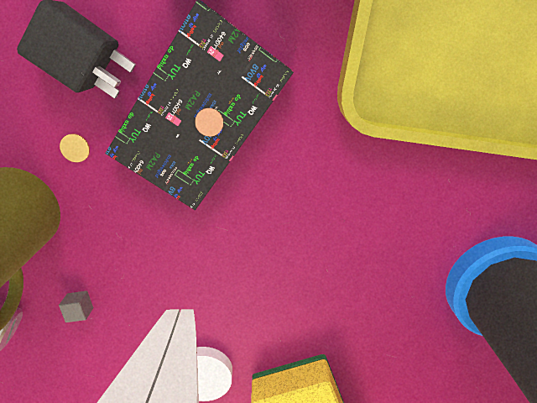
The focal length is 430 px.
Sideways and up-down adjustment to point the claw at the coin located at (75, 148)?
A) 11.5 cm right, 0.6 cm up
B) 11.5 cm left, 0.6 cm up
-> B
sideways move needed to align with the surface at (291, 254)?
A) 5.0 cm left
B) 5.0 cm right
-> B
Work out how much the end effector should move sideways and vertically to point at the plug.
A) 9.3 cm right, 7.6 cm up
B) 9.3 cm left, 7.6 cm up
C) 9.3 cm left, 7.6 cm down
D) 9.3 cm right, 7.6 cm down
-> B
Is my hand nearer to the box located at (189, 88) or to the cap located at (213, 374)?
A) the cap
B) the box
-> B
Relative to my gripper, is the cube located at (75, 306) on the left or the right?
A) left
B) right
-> A
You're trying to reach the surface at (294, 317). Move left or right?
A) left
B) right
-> B
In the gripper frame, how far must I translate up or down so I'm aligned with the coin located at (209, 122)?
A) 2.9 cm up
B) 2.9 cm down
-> A
